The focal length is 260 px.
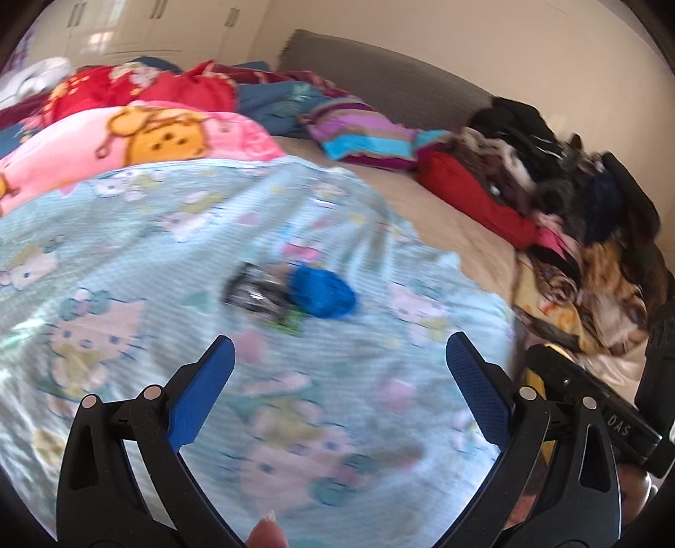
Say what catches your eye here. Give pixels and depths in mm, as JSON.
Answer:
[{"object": "pale blue cartoon-print blanket", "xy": [127, 253], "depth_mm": 186}, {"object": "dark foil wrapper", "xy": [253, 291], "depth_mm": 213}]

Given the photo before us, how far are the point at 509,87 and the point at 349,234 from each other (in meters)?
1.696

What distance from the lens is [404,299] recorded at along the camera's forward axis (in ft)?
1.030

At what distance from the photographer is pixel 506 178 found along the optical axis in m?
0.809

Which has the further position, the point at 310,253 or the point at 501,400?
the point at 310,253

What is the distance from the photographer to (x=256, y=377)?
0.579 ft

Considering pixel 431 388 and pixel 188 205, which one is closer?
pixel 431 388

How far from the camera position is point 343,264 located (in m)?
0.312

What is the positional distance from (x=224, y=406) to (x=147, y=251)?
164mm

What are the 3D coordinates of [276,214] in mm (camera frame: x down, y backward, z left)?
(-71, -328, 78)

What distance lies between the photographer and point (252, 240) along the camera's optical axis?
0.276 meters

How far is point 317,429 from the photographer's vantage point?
0.527 ft

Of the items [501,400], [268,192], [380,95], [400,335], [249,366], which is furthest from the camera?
[380,95]

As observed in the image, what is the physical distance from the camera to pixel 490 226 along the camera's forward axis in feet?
2.513

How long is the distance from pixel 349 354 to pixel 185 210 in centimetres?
25.4

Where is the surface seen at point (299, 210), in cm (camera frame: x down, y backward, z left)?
(-8.0, -35.0, 5.1)

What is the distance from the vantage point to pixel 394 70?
1.274m

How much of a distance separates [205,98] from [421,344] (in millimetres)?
686
